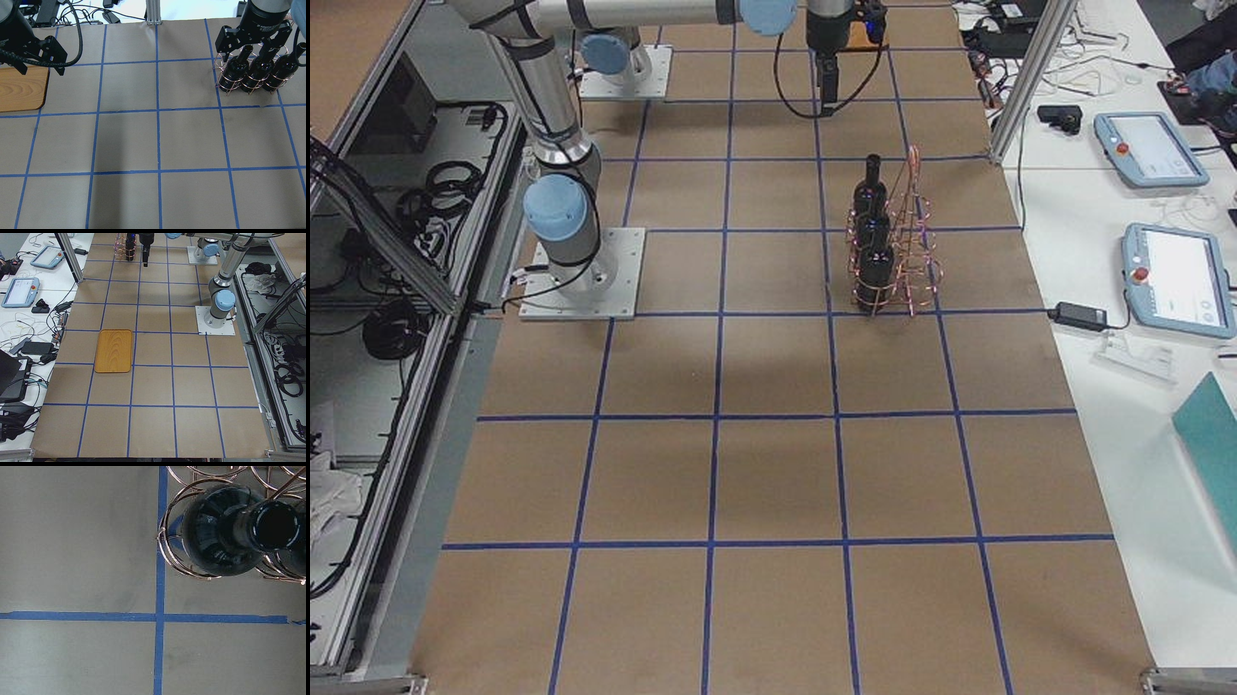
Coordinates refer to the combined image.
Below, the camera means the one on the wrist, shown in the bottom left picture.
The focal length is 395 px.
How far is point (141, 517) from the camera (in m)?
0.46
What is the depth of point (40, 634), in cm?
47.0
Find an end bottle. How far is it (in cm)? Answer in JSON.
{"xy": [226, 529], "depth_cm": 27.1}
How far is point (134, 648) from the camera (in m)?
0.47
